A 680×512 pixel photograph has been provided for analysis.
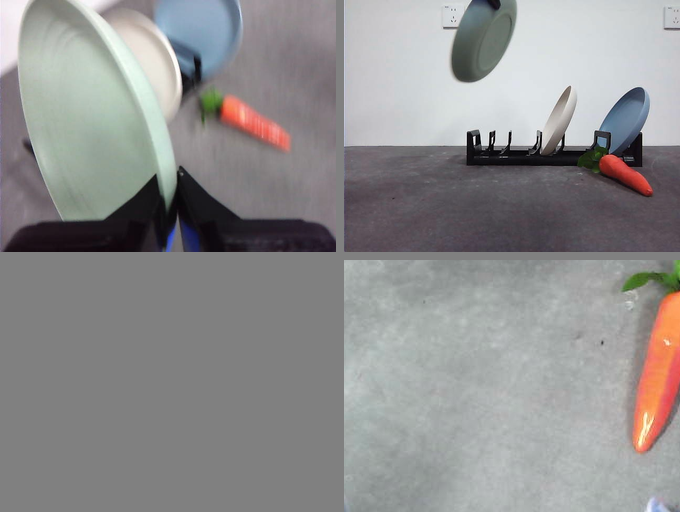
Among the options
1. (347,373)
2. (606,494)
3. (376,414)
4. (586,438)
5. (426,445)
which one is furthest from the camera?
(347,373)

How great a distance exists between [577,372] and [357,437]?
23.2 centimetres

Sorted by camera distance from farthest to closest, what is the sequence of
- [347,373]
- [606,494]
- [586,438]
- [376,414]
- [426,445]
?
[347,373]
[376,414]
[426,445]
[586,438]
[606,494]

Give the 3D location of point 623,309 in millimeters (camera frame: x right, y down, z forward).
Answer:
(106, -73, 430)

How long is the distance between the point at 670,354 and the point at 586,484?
0.412 feet

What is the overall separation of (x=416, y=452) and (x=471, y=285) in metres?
0.201

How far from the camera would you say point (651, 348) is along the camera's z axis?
1.225 ft

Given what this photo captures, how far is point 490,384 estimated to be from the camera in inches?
16.88

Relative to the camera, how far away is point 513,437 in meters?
0.394

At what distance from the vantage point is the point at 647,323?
0.415 m

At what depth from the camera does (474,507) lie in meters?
0.372

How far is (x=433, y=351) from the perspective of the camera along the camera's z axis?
470 millimetres

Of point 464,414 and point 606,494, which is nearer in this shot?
point 606,494

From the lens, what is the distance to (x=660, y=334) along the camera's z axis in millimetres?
371

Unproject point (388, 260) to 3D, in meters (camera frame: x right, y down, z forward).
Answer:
(-0.155, -0.157, 0.565)

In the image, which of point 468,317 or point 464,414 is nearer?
point 464,414

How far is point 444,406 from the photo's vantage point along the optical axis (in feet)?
1.416

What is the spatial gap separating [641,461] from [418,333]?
276 millimetres

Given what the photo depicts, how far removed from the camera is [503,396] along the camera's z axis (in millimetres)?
418

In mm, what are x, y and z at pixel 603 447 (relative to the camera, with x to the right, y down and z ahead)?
(77, 52, 368)

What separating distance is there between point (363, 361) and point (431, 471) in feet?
0.556

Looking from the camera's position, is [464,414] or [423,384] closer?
[464,414]
